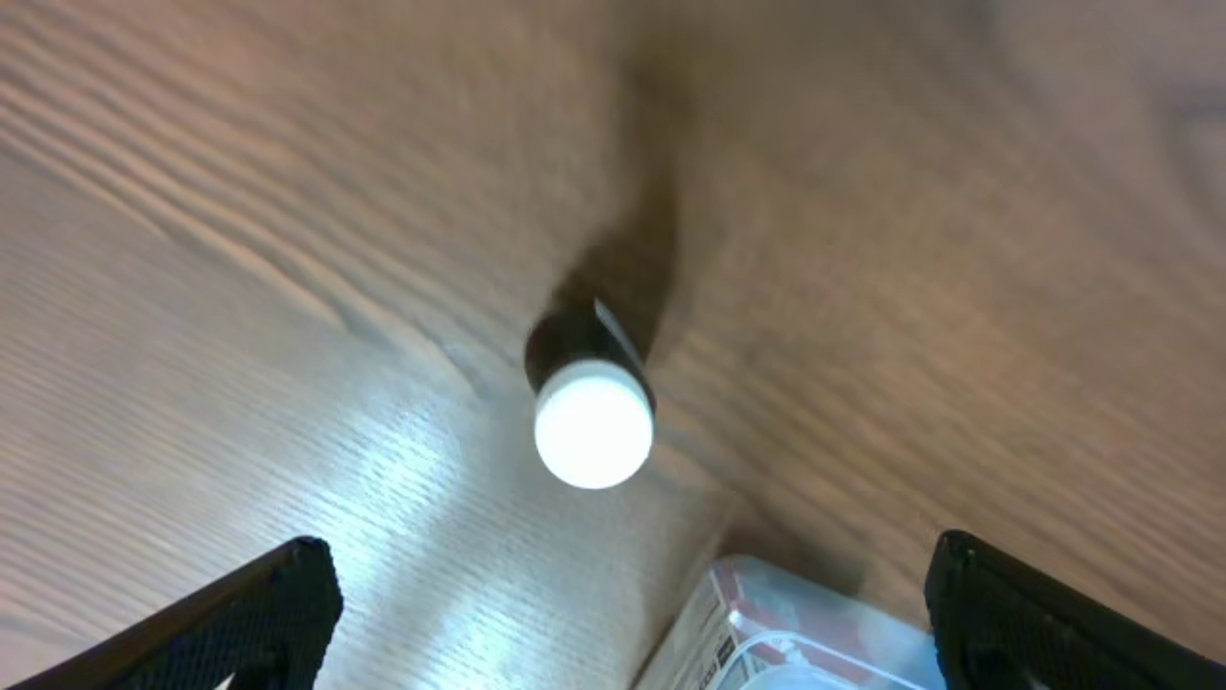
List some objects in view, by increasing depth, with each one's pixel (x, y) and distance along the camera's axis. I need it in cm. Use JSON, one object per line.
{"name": "black bottle with white cap", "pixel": [594, 426], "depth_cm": 15.2}
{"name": "clear plastic container", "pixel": [749, 623], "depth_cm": 23.9}

